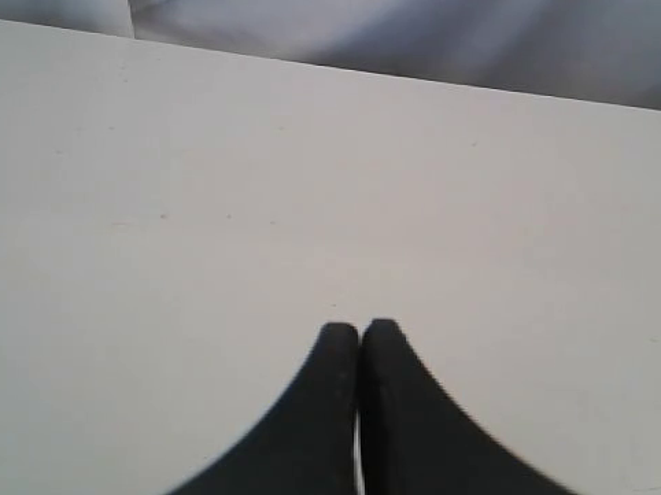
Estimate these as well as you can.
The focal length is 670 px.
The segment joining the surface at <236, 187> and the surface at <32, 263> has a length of 15 centimeters.
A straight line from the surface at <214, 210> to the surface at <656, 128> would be 43 centimeters long.
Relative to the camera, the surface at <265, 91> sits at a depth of 63 centimeters.
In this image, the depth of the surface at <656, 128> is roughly 63 centimeters.
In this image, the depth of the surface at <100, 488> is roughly 30 centimeters.
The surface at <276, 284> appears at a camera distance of 41 centimeters.
